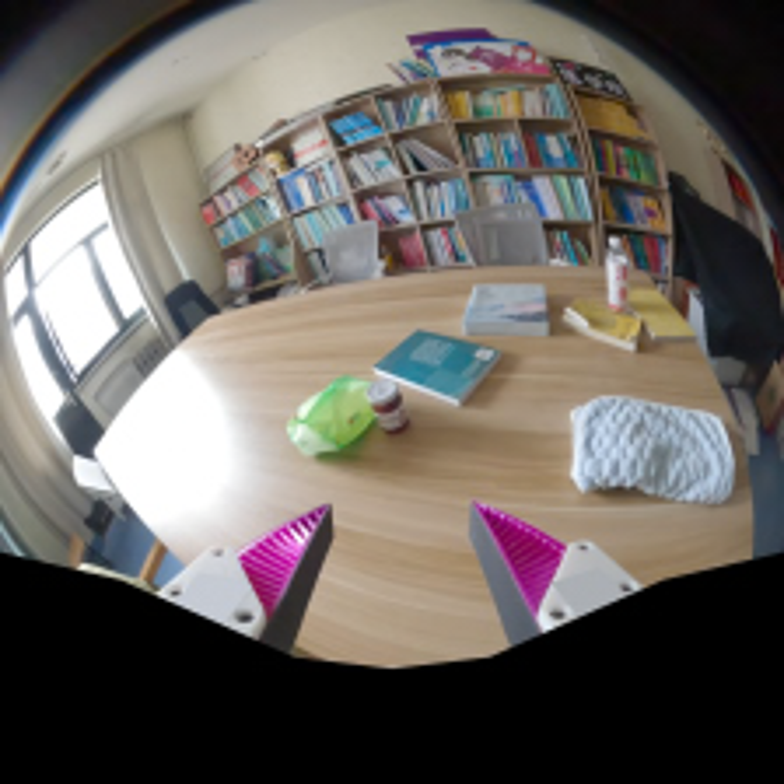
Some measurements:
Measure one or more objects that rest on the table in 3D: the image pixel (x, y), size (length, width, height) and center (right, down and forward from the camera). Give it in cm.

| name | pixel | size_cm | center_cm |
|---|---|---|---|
| small brown jar | [383, 397] | [5.5, 4.6, 9.1] | [-0.4, 3.3, 54.5] |

